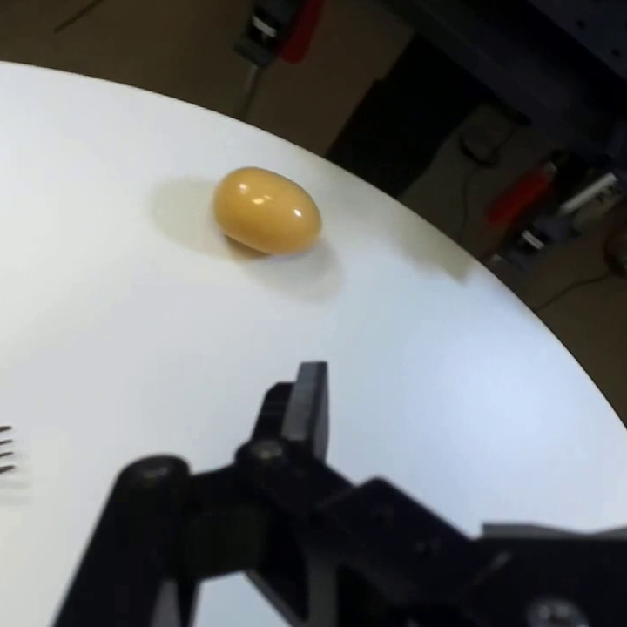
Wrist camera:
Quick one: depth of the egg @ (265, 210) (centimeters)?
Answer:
34.7 cm
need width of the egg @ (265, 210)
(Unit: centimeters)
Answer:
4.3 cm
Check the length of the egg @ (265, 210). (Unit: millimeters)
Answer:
61 mm
